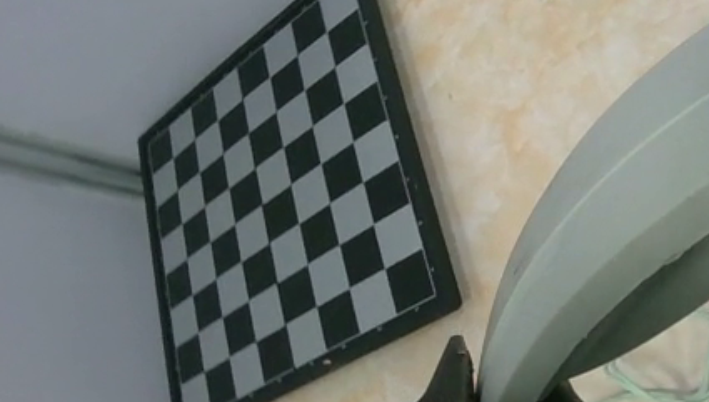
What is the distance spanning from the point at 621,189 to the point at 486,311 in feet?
1.317

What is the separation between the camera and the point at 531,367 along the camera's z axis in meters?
0.094

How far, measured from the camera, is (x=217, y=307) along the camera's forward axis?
646mm

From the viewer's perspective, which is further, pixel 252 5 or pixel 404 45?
pixel 252 5

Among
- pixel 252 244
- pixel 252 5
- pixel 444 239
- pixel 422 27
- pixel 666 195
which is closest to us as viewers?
pixel 666 195

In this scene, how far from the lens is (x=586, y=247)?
8.6cm

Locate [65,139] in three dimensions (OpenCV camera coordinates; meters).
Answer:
(-0.272, -0.057, 0.773)

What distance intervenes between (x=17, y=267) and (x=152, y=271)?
0.414 feet

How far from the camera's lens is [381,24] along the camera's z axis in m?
0.581

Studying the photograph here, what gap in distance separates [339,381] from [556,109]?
26.1cm

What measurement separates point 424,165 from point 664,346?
0.746 ft

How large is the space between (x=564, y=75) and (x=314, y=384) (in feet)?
0.991

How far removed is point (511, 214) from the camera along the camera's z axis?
478mm

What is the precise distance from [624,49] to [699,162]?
0.403 meters

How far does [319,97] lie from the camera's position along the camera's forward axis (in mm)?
607

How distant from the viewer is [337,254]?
21.89 inches

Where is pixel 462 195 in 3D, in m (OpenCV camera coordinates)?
(0.078, -0.004, 0.511)

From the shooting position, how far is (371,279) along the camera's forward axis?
52.7 centimetres

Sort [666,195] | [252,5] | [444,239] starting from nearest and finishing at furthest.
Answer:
[666,195] < [444,239] < [252,5]

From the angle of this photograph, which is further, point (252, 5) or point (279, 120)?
point (252, 5)

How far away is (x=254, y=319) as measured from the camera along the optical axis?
60.9cm

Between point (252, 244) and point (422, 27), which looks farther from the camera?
point (252, 244)

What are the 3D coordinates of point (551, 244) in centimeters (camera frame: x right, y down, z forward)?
(2.6, 0.6, 9.2)
